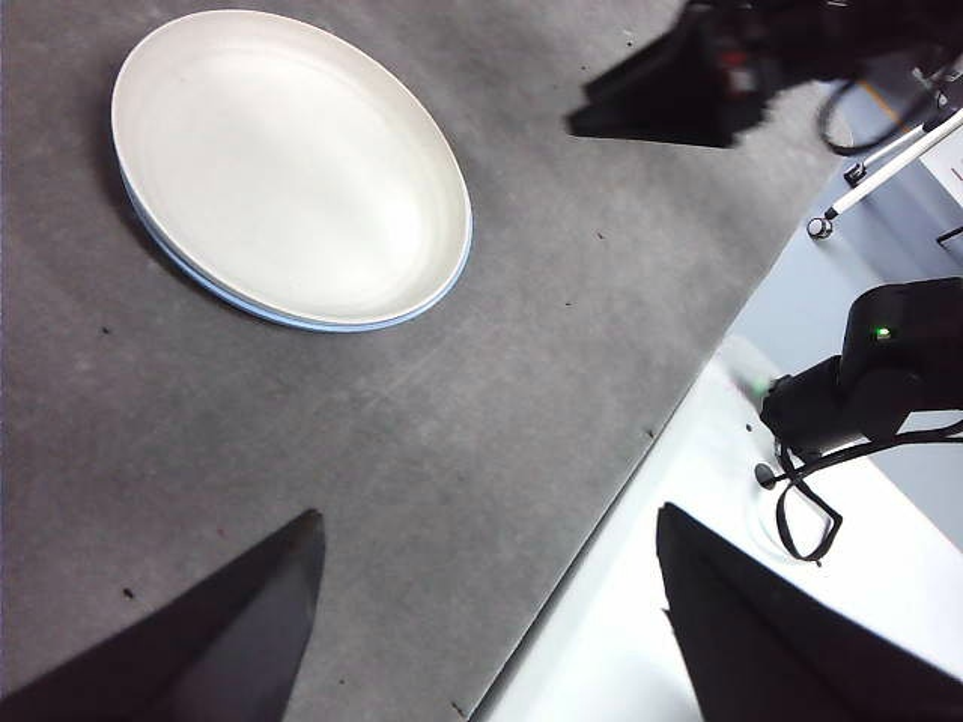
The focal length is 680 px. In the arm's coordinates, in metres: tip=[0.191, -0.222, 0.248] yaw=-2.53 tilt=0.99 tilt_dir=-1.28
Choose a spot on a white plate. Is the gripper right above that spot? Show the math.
White plate: at (286, 166)
Spot straight below the gripper: (275, 685)
Error right in the picture ≈ -0.042 m
Error up in the picture ≈ 0.278 m
Picture right, in the arm's axes = (cos(yaw), sin(yaw)) = (cos(-2.53), sin(-2.53)) = (-0.819, -0.574)
Picture up, in the arm's axes = (-sin(yaw), cos(yaw)) = (0.574, -0.819)
Move = error right × picture right + error up × picture up = -0.042 × (-0.819, -0.574) + 0.278 × (0.574, -0.819) = (0.194, -0.204) m
Goal = tip + move = (0.191, -0.222) + (0.194, -0.204) = (0.385, -0.426) m
Distance to move = √(0.194² + (-0.204)²) = 0.282 m
Lined up (within 0.02 m)? 0.282 ≥ 0.02, so no
